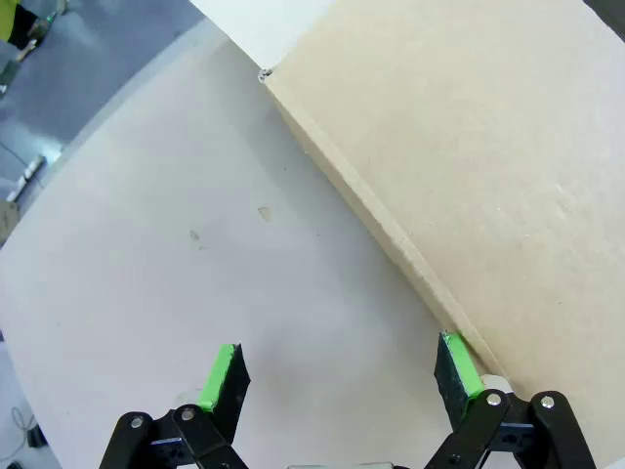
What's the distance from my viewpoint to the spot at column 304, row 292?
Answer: About 24.8 centimetres.
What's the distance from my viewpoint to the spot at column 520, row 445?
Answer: About 8.4 centimetres.
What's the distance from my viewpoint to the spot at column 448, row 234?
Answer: About 12.6 centimetres.
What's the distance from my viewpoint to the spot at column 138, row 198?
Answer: About 28.8 centimetres.
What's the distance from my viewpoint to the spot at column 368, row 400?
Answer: About 22.9 centimetres.
